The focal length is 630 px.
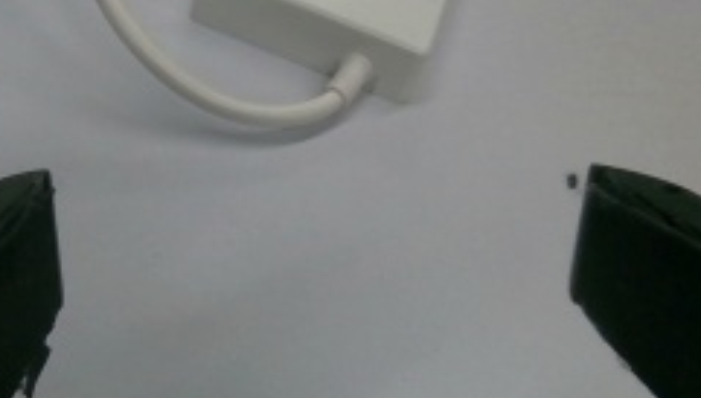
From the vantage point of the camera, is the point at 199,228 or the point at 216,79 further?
the point at 216,79

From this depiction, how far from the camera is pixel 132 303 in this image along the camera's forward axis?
0.515 ft

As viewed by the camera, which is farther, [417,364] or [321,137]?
[321,137]

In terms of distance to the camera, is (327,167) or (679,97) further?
(679,97)

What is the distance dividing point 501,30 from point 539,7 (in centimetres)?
3.3

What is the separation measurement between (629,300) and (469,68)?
0.594ft

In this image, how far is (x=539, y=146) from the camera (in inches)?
9.52

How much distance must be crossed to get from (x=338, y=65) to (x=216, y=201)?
0.238ft

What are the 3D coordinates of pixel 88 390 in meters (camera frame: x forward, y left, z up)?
(0.141, 0.061, -0.045)

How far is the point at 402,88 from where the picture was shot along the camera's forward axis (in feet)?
0.747

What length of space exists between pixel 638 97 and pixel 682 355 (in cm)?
22.0

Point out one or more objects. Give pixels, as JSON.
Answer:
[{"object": "cord", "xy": [129, 33]}]

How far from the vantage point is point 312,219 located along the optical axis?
191mm

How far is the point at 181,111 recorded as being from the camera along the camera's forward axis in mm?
200

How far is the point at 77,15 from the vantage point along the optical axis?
0.211 m

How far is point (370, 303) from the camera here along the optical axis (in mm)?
180

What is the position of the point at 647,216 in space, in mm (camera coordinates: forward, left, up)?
(88, -37, -2)

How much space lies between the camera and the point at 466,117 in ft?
0.786
